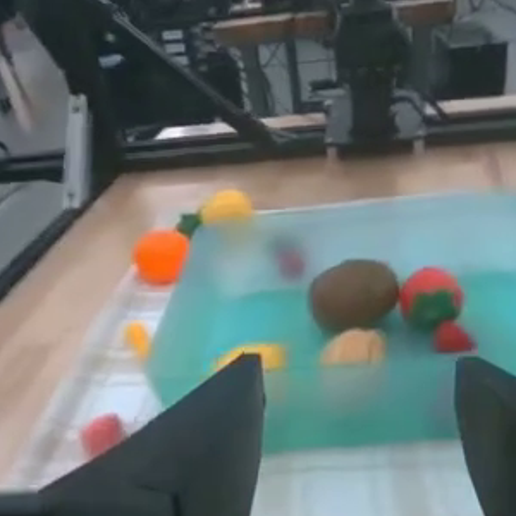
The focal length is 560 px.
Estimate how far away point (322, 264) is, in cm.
45.9
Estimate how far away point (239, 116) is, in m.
0.709
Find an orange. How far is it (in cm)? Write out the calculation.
Pixel: (162, 248)
Endpoints: (148, 282), (170, 230)
Size in the image = √((170 − 148)² + (282 − 230)²) = 56 px
Actual size ≈ 5.0 cm
Distance = focal length × actual size ÷ size in the image = 560 × 5.0 ÷ 56 = 50.0 cm
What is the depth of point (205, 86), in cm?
69.6
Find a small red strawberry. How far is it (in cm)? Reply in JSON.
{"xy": [453, 339], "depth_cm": 36.3}
